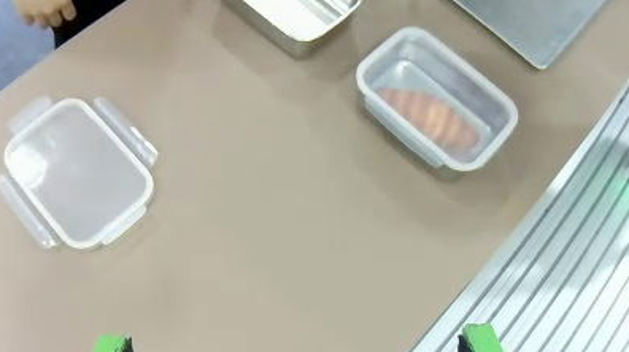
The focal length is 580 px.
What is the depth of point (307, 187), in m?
0.686
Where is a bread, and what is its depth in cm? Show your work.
Pixel: (421, 110)
Endpoints: (399, 90), (469, 147)
Size in the image = √((469 − 399)² + (147 − 90)²) = 90 px
Real size ≈ 11.8 cm
Depth = focal length × real size ÷ size in the image = 580 × 11.8 ÷ 90 = 76.0 cm
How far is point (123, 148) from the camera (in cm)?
68.0
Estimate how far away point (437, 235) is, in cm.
67.5
